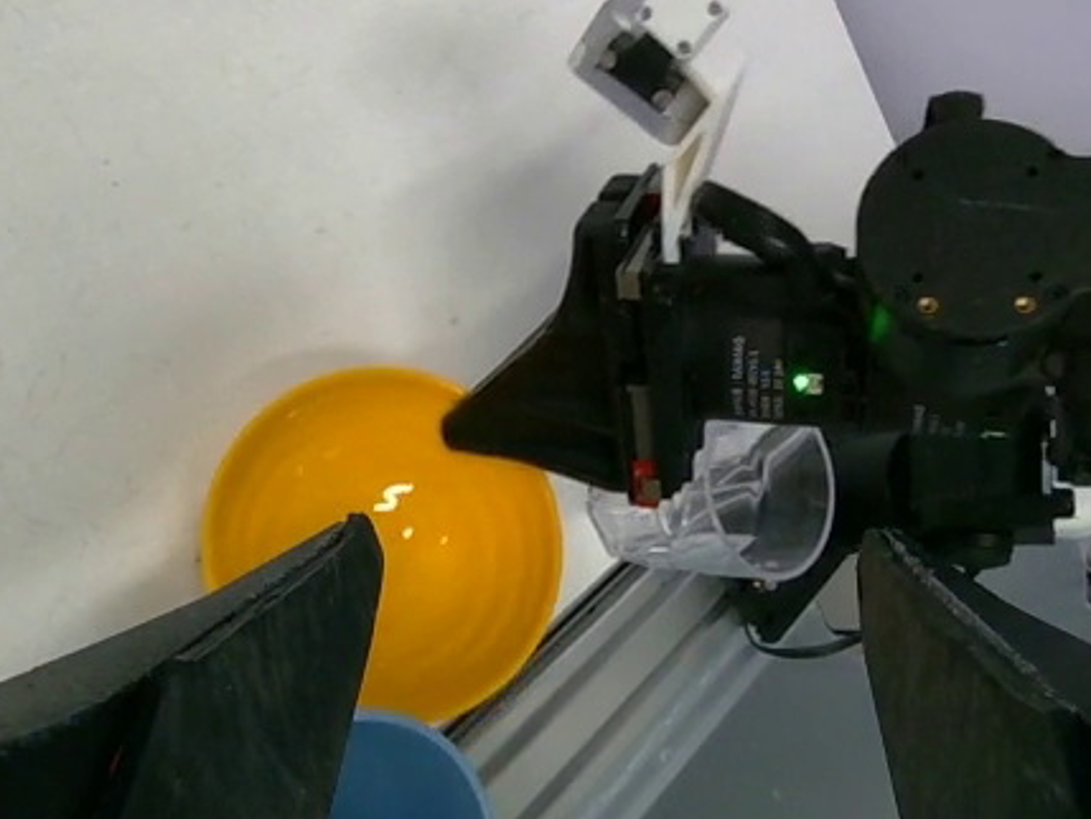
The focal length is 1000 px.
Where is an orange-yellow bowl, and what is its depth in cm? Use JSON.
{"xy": [349, 443], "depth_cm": 38.6}
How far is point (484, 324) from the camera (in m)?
0.449
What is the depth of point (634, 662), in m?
0.480
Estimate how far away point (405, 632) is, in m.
0.384
